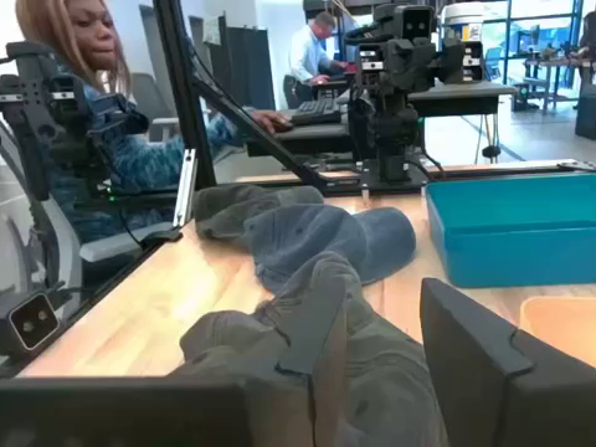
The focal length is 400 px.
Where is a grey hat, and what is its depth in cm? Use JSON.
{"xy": [229, 204], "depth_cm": 64.7}
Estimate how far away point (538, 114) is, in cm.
528.9
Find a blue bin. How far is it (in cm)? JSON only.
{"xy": [502, 252], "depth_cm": 41.8}
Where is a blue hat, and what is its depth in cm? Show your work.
Pixel: (297, 231)
Edge pixels: (251, 252), (415, 236)
Apparent size = √((415 − 251)² + (252 − 236)²) = 165 px
True size ≈ 21.5 cm
Distance from the camera = focal length × true size / apparent size = 400 × 21.5 / 165 = 52.1 cm
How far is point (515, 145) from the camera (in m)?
4.504
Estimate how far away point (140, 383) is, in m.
0.035
